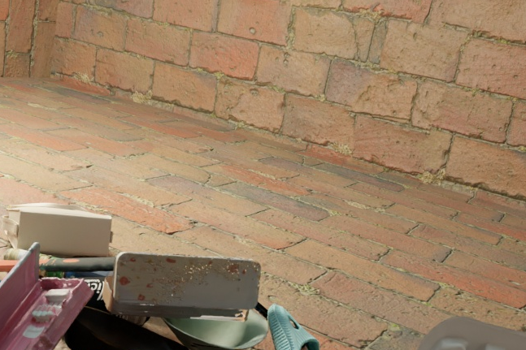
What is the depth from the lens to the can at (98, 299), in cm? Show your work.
Opposite edges: (64, 277), (149, 319)
Actual size across the line of sight ≈ 14.5 cm
Apparent size = √((149 − 64)² + (319 − 277)²) = 95 px
Focal length ≈ 750 px
Depth = focal length × actual size / apparent size = 750 × 14.5 / 95 = 114.5 cm
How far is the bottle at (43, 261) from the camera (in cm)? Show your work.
Opposite edges: (3, 258), (65, 272)
Actual size across the line of sight ≈ 11.1 cm
Apparent size = √((65 − 3)² + (272 − 258)²) = 64 px
Depth = focal length × actual size / apparent size = 750 × 11.1 / 64 = 130.1 cm
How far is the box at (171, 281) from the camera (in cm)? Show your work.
Opposite edges: (104, 282), (258, 292)
Actual size across the line of sight ≈ 22.4 cm
Apparent size = √((258 − 104)² + (292 − 282)²) = 154 px
Depth = focal length × actual size / apparent size = 750 × 22.4 / 154 = 109.1 cm
